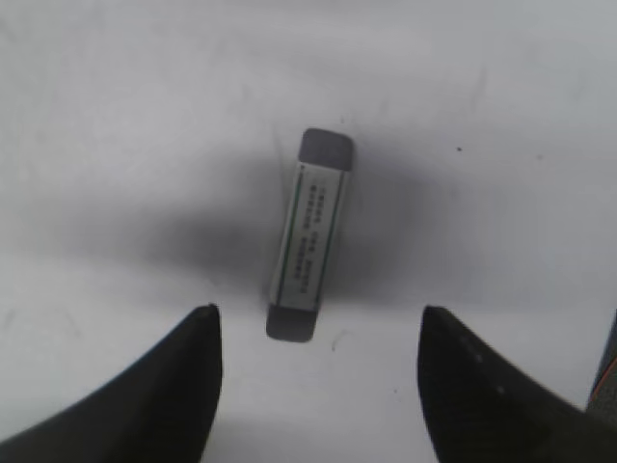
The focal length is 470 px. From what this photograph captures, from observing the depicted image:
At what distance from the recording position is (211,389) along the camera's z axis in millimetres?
110

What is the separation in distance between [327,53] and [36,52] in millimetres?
85

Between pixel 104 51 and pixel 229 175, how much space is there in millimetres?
51

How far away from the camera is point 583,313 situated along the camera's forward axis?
0.177 metres

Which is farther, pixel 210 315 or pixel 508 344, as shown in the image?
pixel 508 344

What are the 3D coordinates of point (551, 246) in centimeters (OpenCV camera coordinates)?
(8.5, 1.2, 16.8)

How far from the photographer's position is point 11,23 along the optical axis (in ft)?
0.446

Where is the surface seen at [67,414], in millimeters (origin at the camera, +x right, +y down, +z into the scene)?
(-37, 31, 73)

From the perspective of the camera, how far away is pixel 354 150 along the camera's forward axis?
15.2 cm

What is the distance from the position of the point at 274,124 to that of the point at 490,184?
75mm

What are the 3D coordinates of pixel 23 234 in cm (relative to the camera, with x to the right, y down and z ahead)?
(-9.2, 0.7, 15.5)

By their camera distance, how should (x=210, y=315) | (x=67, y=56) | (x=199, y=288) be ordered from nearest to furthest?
(x=210, y=315) < (x=67, y=56) < (x=199, y=288)

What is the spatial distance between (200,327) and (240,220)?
0.059 m

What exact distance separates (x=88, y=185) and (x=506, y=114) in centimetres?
13.5

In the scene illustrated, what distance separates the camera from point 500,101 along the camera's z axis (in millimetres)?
151

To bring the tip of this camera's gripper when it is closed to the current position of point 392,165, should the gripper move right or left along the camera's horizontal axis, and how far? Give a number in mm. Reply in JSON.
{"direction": "right", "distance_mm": 25}

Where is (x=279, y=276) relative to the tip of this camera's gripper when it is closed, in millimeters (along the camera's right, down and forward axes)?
(-13, -14, 40)

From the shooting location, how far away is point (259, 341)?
0.565 feet

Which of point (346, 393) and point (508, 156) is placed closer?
point (508, 156)

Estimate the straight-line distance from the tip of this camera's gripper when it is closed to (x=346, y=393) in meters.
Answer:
0.071

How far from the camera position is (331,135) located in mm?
146

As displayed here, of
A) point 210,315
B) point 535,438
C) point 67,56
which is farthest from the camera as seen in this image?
point 67,56

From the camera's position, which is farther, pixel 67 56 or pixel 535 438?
pixel 67 56

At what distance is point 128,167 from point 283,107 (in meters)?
0.052

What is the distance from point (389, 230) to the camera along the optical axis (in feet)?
0.532

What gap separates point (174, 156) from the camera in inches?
5.91

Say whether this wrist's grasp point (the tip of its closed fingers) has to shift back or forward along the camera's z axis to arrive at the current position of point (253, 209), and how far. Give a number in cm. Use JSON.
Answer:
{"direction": "forward", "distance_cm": 3.7}
